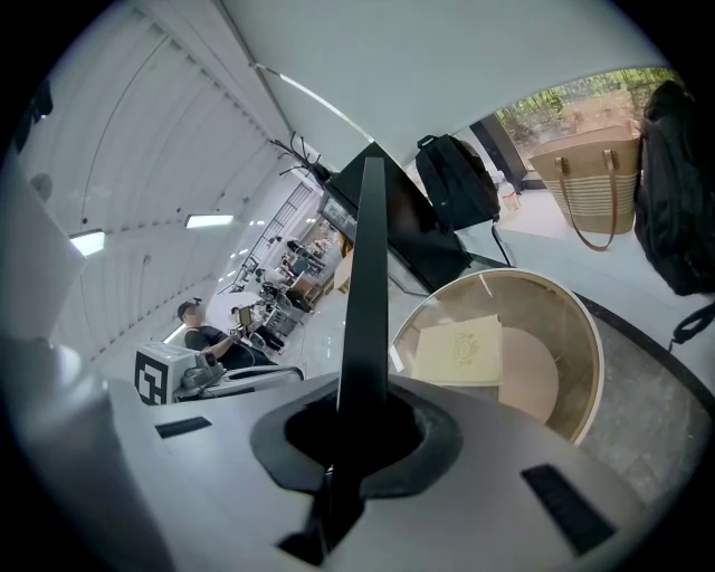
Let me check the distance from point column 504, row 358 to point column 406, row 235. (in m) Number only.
0.837

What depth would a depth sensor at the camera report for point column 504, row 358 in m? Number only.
0.466

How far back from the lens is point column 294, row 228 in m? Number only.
4.390

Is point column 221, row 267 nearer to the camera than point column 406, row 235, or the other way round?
point column 406, row 235

